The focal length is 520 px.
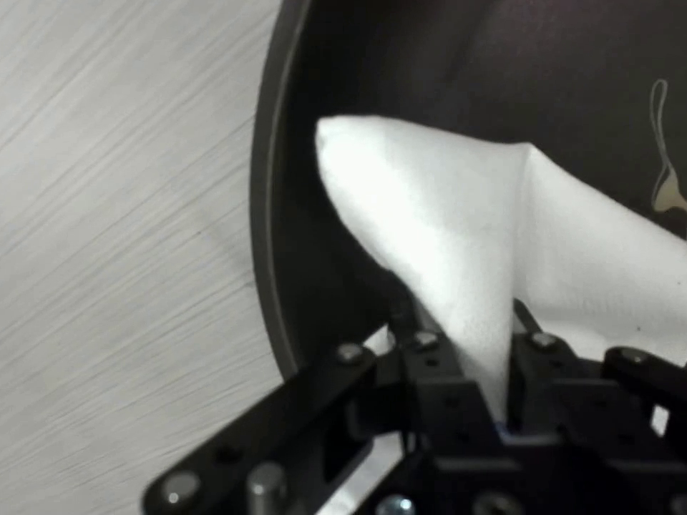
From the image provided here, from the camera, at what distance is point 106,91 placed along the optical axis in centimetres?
20.1

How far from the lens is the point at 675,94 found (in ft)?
0.477

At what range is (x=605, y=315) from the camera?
6.23 inches

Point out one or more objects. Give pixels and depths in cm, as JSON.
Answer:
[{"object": "round black pan", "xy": [361, 57], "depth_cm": 15.0}, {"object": "grey counter", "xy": [76, 215], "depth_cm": 22.9}]

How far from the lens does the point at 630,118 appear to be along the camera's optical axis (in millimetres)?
151

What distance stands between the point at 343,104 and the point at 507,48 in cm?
5.0

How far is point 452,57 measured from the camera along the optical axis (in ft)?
0.514

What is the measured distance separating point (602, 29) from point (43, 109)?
0.201 metres

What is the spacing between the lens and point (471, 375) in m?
0.128

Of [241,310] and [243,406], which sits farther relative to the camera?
[243,406]

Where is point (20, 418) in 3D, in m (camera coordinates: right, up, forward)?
(-0.177, -0.088, 0.293)

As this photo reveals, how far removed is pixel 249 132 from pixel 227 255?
53 mm

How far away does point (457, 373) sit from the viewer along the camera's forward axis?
113mm

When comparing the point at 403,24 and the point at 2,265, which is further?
the point at 2,265

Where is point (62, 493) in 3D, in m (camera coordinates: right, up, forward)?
(-0.166, -0.140, 0.315)

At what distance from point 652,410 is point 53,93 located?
0.737 ft

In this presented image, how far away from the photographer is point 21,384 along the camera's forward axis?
0.280 metres
